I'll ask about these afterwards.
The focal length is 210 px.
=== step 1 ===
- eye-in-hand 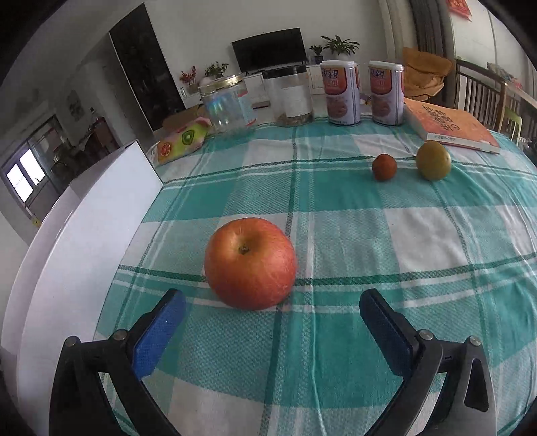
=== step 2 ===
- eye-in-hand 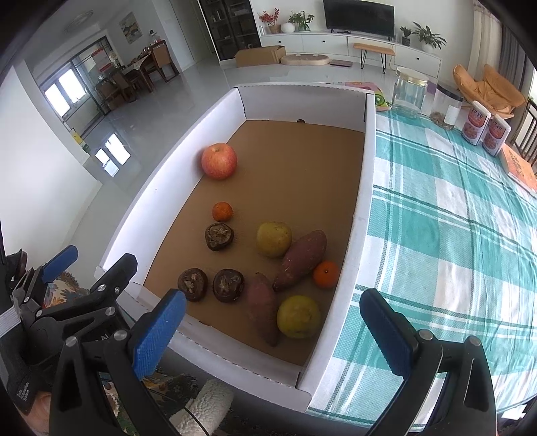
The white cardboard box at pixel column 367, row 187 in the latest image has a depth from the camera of 198 mm.
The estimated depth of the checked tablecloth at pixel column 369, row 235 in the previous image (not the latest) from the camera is 170 mm.
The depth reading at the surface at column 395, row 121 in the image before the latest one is 282 mm.
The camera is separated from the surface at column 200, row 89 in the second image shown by 2055 mm.
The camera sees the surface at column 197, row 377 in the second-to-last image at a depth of 121 mm.
